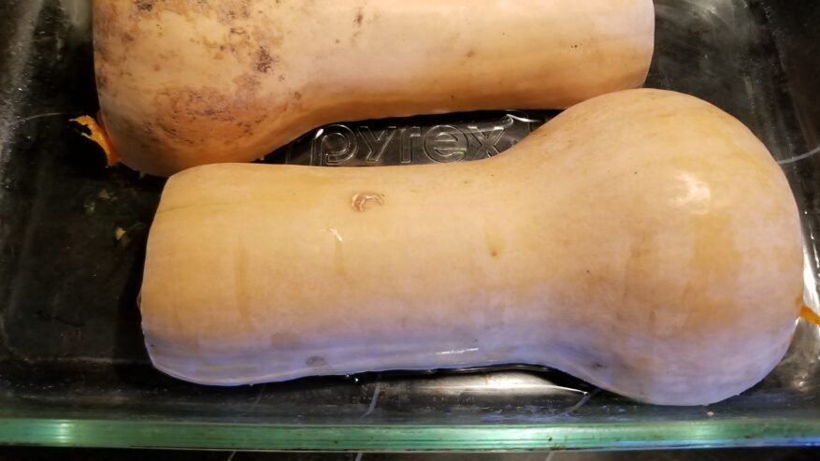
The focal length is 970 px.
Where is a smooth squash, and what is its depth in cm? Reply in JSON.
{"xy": [495, 261], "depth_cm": 33.0}
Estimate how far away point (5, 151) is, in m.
0.393
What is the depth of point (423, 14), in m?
0.361
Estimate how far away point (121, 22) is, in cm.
34.2
